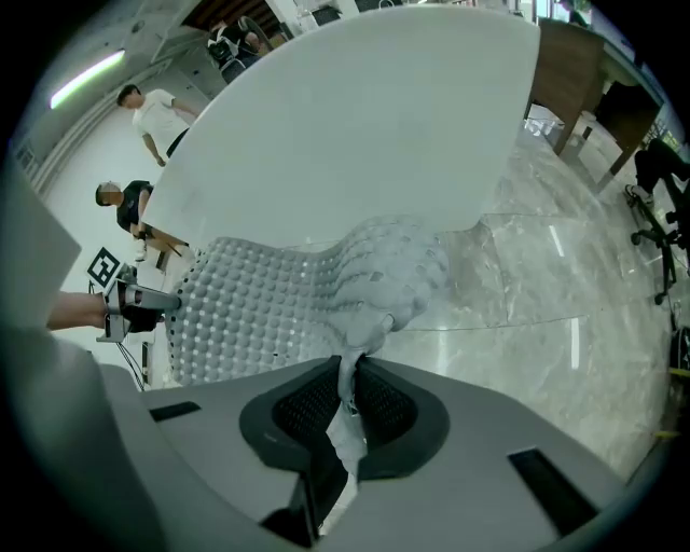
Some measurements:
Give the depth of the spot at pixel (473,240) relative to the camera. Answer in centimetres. 48.1
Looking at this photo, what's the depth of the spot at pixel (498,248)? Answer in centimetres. 44.4
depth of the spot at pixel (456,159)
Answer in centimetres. 25.6
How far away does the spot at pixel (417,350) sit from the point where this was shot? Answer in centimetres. 44.6
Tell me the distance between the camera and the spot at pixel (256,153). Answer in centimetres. 27.4
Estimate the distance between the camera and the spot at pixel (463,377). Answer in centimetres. 38.0
